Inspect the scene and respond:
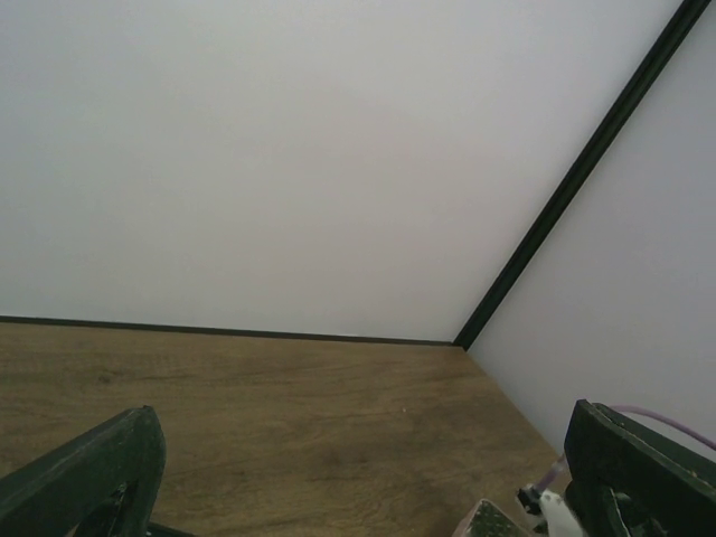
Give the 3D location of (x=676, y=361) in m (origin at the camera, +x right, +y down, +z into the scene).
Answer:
(0.525, 0.150, 0.725)

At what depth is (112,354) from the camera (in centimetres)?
53.7

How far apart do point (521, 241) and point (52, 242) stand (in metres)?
0.844

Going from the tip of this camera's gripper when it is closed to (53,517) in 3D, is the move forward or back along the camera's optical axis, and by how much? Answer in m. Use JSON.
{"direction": "back", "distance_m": 0.031}

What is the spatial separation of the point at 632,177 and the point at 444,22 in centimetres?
48.5

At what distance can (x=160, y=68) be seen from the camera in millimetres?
467

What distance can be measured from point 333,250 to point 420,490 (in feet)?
1.235

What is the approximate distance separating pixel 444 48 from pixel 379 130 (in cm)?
14.3

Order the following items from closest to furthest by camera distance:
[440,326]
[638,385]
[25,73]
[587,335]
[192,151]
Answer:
[25,73] → [192,151] → [638,385] → [587,335] → [440,326]

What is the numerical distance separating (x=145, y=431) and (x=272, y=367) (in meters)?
0.580

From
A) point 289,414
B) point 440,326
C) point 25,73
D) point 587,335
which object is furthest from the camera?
point 440,326

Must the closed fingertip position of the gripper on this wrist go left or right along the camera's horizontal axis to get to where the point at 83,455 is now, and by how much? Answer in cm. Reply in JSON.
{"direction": "left", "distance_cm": 4.6}

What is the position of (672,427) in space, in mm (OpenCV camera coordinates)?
(514, 257, 717)

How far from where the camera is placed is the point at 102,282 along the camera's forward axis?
567mm

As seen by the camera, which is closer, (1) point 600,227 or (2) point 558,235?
(1) point 600,227

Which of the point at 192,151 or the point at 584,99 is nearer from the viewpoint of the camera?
the point at 192,151

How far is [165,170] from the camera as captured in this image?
0.528m

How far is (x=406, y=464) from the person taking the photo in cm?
60.1

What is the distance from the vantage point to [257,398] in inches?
22.96

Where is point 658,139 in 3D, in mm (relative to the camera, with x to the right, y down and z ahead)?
(542, -244, 794)

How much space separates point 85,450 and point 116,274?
571mm

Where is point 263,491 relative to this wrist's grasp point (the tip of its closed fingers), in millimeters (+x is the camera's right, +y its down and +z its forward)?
(-107, 202, 374)

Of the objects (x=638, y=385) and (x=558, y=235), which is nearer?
(x=638, y=385)

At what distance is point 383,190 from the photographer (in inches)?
27.63

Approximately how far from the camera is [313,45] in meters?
0.529

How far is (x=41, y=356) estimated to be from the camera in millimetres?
488

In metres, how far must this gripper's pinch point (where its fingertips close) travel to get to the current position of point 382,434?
0.572
